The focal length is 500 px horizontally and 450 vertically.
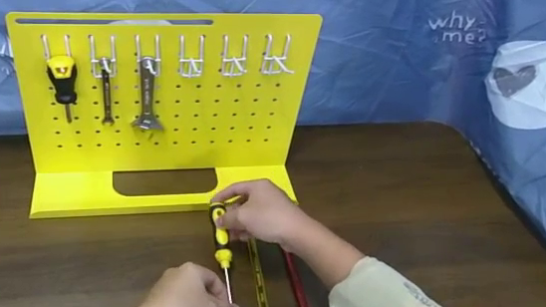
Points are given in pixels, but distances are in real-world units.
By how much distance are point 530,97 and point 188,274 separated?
1.630 ft

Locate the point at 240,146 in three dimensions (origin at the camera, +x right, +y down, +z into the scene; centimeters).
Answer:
(-4.9, -1.2, 71.5)

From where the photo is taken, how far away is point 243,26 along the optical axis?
1.894 ft

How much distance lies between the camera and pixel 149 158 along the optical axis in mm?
690

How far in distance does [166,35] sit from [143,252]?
298 mm

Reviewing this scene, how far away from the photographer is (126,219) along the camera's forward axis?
640 mm

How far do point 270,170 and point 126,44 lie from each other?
0.31 m

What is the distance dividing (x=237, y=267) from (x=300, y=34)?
1.061 feet

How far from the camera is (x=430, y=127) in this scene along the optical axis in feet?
3.08

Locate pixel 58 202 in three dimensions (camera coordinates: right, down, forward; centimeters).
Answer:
(-27.7, 7.0, 62.1)

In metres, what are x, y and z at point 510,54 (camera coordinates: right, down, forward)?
(0.299, -0.142, 0.687)

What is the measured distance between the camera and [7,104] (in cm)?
61.0

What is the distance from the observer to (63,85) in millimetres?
537

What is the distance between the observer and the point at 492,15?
0.71 m

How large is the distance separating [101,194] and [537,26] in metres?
0.58

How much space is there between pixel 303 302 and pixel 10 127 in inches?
17.83

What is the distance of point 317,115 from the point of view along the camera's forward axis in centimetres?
83.2

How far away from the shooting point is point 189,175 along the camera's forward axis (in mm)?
733
